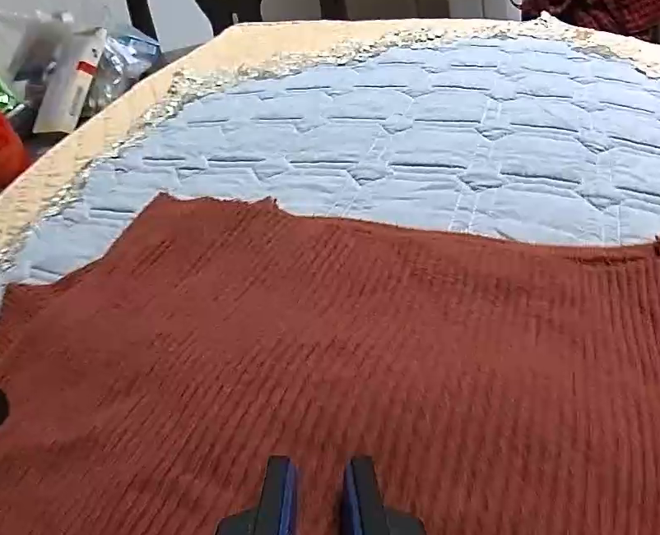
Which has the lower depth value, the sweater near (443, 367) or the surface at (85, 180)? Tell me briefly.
the sweater near (443, 367)
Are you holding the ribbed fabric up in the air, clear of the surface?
No, it is lying spread out on the surface.
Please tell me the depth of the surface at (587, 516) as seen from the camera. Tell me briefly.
Maybe 0.103 metres.
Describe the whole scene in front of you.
A rust-red ribbed piece of fabric or clothing is spread out over a light blue quilted surface with a stitched geometric pattern. The surface has a pale cream border with a rough, flaky-looking edge, and some plastic-wrapped items and a white and red package sit beyond it at the upper left. The two dark gripper fingers with blue inner sides are visible at the bottom.
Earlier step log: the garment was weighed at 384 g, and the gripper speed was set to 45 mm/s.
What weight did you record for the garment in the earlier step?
384 g
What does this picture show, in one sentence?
It shows a reddish-brown ribbed cloth item lying on a light blue quilted surface, with your two gripper fingers over it.
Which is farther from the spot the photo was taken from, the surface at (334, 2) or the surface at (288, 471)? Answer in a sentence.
The surface at (334, 2) is further away.
